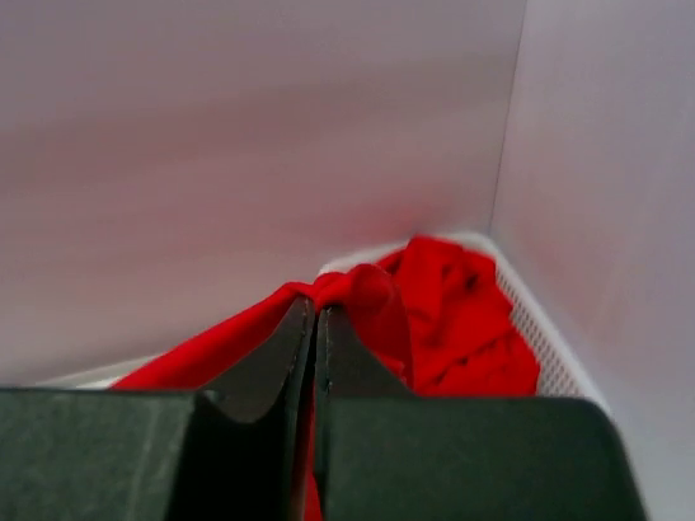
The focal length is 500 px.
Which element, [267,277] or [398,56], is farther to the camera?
[267,277]

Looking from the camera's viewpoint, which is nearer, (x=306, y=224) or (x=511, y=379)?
(x=511, y=379)

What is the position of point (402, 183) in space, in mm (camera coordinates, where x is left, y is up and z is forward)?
(-72, 102, 661)

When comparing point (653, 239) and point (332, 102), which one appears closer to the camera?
point (653, 239)

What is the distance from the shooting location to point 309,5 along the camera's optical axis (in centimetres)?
48.8

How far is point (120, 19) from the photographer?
45.8 centimetres

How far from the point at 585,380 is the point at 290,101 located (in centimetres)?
45.3

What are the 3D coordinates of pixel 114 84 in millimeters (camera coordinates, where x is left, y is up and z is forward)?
(235, 178, 493)

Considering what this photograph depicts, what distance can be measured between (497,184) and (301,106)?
12.09 inches

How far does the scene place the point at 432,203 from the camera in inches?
27.46

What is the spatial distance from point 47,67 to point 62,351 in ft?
1.402

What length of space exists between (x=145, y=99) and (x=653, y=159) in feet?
1.591

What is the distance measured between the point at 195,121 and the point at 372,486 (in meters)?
0.560

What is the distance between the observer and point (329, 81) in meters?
0.543

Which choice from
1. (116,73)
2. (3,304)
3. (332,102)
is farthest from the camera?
(3,304)

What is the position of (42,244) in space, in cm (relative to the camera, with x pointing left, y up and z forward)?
(37.1, 1.9, 59.5)

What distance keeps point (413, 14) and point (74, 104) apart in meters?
0.362

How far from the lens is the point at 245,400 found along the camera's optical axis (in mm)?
73

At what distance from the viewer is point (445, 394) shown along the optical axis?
1.979ft

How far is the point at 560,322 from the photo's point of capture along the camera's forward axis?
0.619 meters

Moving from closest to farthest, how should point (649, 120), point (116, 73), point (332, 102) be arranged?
point (649, 120), point (116, 73), point (332, 102)

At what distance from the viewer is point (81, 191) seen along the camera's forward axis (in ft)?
1.839

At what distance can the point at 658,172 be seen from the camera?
416 mm
